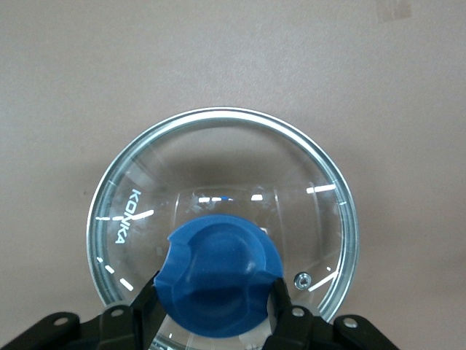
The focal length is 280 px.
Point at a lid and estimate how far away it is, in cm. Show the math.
Pixel: (237, 162)
Opposite edges: (93, 200), (356, 219)
Span in pixels = √((356 - 93)² + (219 - 200)²) = 264 px
Physical span ≈ 16.5 cm
Depth = focal length × physical span / span in pixels = 280 × 16.5 / 264 = 17.5 cm
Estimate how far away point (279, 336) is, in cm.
9.2
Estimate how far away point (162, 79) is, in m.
0.19
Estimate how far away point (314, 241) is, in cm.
18.9
